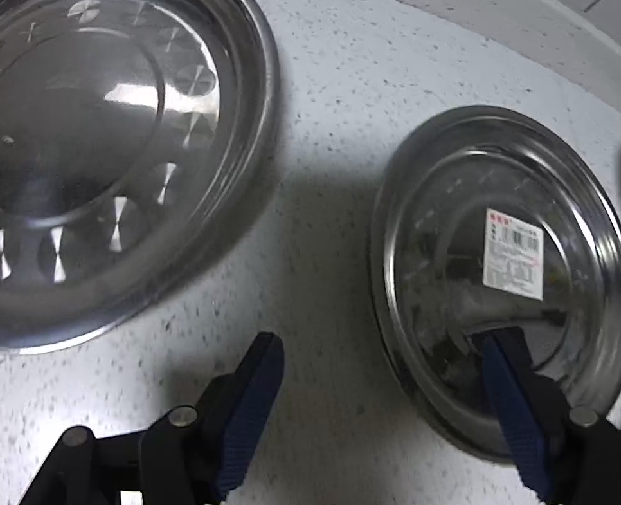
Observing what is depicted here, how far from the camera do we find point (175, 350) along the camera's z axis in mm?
116

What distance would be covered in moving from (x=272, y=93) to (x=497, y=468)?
177mm

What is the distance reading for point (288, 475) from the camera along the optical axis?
0.12 meters

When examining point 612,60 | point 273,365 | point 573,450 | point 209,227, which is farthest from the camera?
point 612,60

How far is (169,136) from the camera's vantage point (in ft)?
0.43

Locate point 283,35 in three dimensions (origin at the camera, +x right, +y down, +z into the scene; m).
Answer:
(-0.015, -0.094, 0.154)

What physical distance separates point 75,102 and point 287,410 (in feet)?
0.44

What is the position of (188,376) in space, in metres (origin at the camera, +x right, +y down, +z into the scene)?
(-0.039, 0.038, 0.115)

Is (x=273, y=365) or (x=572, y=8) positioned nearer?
(x=273, y=365)

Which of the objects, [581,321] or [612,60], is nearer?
[581,321]

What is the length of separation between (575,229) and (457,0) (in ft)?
0.47

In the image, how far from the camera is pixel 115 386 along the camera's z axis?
108 millimetres

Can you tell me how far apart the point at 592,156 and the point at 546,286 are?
111mm

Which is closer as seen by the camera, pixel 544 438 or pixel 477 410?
pixel 544 438

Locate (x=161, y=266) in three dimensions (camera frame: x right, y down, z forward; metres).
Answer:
(-0.048, 0.005, 0.121)

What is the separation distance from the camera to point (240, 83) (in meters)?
0.14

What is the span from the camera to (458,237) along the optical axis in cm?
15.3

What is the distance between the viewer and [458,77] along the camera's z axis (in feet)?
0.58

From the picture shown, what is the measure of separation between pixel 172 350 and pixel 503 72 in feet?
0.71

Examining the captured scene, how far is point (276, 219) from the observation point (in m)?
0.14

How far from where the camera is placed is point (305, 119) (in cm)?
14.7

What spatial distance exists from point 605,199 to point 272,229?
0.18 m

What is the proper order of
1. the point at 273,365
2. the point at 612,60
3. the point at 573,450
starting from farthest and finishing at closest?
the point at 612,60
the point at 273,365
the point at 573,450
